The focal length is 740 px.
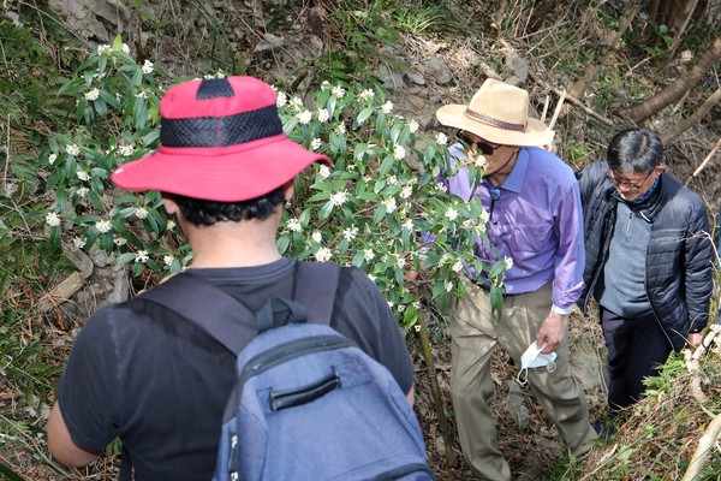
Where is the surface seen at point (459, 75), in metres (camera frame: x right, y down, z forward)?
(0.94, -1.57, 7.00)

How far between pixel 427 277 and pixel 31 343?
2.56m

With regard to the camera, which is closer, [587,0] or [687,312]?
[687,312]

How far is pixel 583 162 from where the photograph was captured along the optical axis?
775cm

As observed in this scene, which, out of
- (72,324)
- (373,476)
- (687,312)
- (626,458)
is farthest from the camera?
(687,312)

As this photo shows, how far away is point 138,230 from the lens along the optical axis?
414 cm

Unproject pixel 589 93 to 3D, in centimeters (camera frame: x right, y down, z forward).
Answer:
(267, -172, 860)

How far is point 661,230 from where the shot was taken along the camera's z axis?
15.0ft

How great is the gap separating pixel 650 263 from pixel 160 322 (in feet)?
12.4

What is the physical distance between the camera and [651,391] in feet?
11.4

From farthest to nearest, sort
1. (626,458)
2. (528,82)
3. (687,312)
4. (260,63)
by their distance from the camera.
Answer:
(528,82), (260,63), (687,312), (626,458)

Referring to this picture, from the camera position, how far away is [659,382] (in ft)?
11.6

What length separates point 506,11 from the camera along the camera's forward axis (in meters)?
8.03

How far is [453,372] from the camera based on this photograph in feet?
15.4

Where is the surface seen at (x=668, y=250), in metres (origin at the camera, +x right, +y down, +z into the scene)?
(1.92, 0.06, 4.59)

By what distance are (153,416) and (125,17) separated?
3.84 meters

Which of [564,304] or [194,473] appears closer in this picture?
[194,473]

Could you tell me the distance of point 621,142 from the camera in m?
4.44

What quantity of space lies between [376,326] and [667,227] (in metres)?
3.25

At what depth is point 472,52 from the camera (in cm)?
731

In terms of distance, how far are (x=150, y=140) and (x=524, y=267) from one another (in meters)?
2.49

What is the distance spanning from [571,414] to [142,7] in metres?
3.88

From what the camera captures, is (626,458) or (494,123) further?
(494,123)
